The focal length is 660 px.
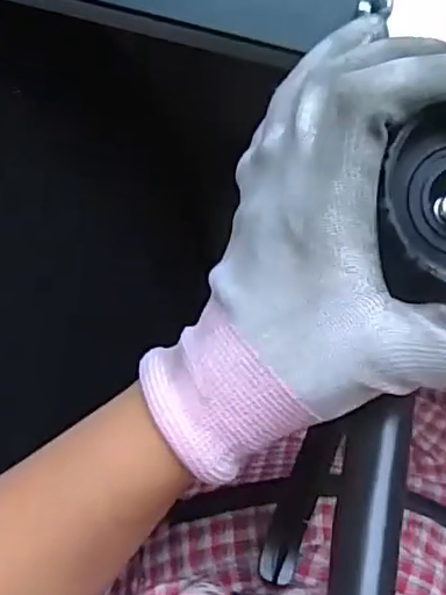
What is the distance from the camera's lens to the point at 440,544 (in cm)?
32.0

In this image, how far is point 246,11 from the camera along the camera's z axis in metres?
0.260

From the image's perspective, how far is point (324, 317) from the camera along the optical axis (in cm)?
21.1

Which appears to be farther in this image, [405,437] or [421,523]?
[421,523]

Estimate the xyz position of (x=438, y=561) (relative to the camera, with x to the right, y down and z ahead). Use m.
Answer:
(0.098, 0.119, 0.314)

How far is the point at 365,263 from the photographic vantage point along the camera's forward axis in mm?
207

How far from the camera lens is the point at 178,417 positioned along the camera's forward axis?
231 mm

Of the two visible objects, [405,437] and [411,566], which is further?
[411,566]

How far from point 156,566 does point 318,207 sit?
0.678ft

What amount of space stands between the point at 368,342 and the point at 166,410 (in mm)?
74

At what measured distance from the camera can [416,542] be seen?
317 millimetres

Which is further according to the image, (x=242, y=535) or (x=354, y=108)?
(x=242, y=535)

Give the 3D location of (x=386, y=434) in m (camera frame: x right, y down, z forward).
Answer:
(0.054, 0.045, 0.224)

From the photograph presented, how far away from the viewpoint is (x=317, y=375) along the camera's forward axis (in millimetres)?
215

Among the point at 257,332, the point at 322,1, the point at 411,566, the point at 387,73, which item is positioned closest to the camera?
the point at 387,73

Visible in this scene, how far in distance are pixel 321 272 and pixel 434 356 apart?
0.139ft

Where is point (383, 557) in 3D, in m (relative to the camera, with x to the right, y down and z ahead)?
(0.048, 0.077, 0.207)

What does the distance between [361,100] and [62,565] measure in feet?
0.660

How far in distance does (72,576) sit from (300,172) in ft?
0.568

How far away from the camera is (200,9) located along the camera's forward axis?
25.9 cm

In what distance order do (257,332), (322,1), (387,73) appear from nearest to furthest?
(387,73), (257,332), (322,1)

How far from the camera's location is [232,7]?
0.259 metres

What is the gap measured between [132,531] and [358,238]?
0.144 meters
